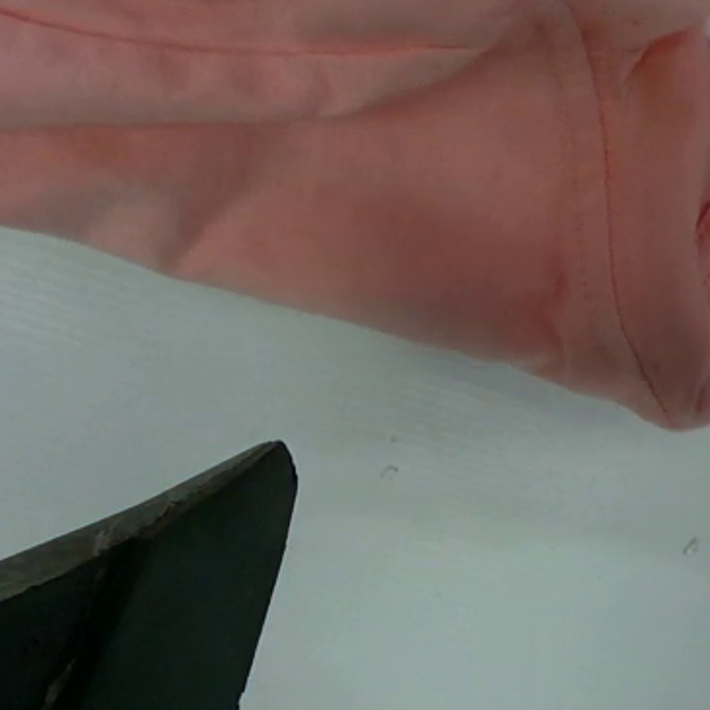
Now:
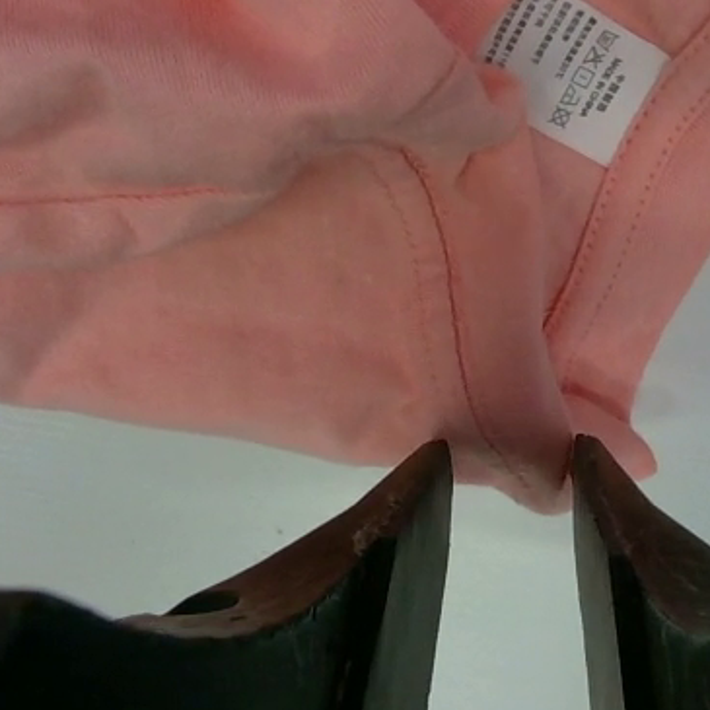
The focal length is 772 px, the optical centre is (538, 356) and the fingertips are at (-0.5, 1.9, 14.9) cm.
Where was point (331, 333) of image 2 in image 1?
[485, 226]
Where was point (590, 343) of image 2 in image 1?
out of view
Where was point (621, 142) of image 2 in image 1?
out of view
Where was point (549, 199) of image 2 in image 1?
out of view
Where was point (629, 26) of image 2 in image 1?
out of view
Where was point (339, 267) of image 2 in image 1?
[501, 156]
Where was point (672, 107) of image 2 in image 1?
out of view
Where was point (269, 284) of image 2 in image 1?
[431, 169]
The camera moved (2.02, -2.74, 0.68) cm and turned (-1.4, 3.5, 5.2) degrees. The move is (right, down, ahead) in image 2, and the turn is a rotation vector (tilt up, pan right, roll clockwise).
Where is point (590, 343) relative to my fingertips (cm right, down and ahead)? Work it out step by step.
Match in image 1: out of view, so can't triangulate
Depth by eye ~ 16.0 cm
Right of the camera = (x - centre x) * depth / focal length = (590 - 538) * 16.0 / 772 = 1.1 cm
Down from the camera = (y - centre y) * depth / focal length = (343 - 356) * 16.0 / 772 = -0.3 cm
Offset = (right, down, depth) - fingertips = (1.1, -0.3, 16.0) - (-0.5, 1.9, 14.9) = (1.6, -2.2, 1.1) cm
If I closed now, would that point be between the fingertips? no
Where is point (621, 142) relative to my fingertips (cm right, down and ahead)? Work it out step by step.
Match in image 1: out of view, so can't triangulate
Depth by eye ~ 14.2 cm
Right of the camera = (x - centre x) * depth / focal length = (621 - 538) * 14.2 / 772 = 1.5 cm
Down from the camera = (y - centre y) * depth / focal length = (142 - 356) * 14.2 / 772 = -3.9 cm
Offset = (right, down, depth) - fingertips = (1.5, -3.9, 14.2) - (-0.5, 1.9, 14.9) = (2.0, -5.8, -0.7) cm
If I closed now, would that point be between the fingertips? no
